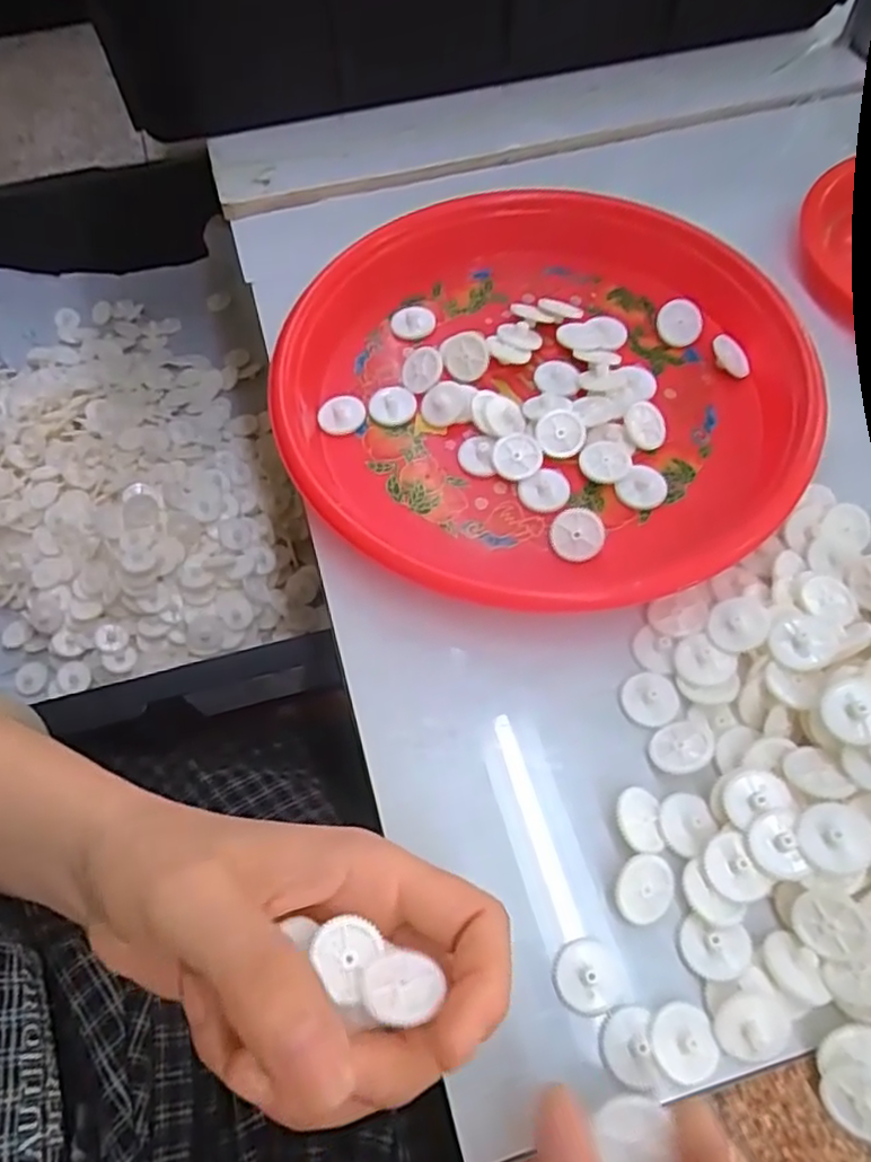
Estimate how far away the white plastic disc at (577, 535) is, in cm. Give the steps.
Endpoints: (549, 535), (605, 535)
Real size ≈ 2.3 cm
Apparent size = 605 - 549 = 56 px
Focal length ≈ 730 px
Distance = focal length × real size / apparent size = 730 × 2.3 / 56 = 30.0 cm
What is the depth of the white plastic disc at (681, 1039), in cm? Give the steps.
Endpoints: (685, 1002), (685, 1086)
Real size ≈ 2.6 cm
Apparent size = 1086 - 1002 = 84 px
Distance = focal length × real size / apparent size = 730 × 2.6 / 84 = 22.6 cm
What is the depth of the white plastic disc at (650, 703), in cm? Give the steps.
Endpoints: (619, 700), (680, 700)
Real size ≈ 2.3 cm
Apparent size = 680 - 619 = 61 px
Distance = focal length × real size / apparent size = 730 × 2.3 / 61 = 27.5 cm
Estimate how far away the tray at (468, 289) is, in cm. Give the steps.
Endpoints: (267, 400), (826, 400)
Real size ≈ 25.3 cm
Apparent size = 826 - 267 = 559 px
Distance = focal length × real size / apparent size = 730 × 25.3 / 559 = 33.0 cm
